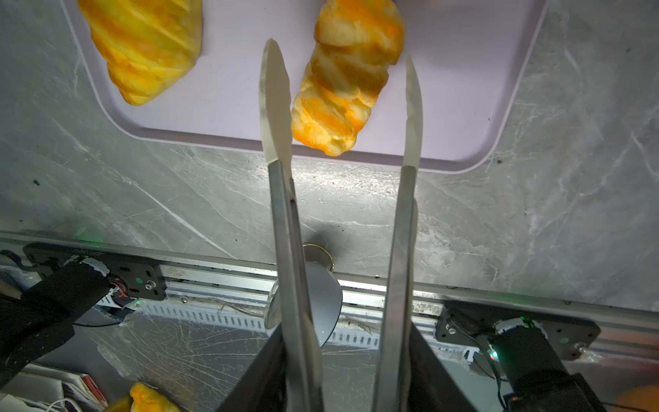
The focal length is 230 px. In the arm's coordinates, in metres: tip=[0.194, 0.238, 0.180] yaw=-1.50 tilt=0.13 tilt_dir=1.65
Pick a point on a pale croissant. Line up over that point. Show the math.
Pale croissant: at (343, 90)
Spot straight below the gripper: (363, 172)
Error right in the picture ≈ -0.013 m
Error up in the picture ≈ 0.078 m
Picture right, in the arm's axes = (cos(yaw), sin(yaw)) = (cos(-1.50), sin(-1.50)) = (0.071, -0.997)
Picture up, in the arm's axes = (-sin(yaw), cos(yaw)) = (0.997, 0.071)
Move = error right × picture right + error up × picture up = -0.013 × (0.071, -0.997) + 0.078 × (0.997, 0.071) = (0.077, 0.018) m
New position = tip + move = (0.194, 0.238) + (0.077, 0.018) = (0.271, 0.256) m
Distance to move = √(0.077² + 0.018²) = 0.079 m
Lined up before moving (within 0.02 m)? 0.079 ≥ 0.02, so no
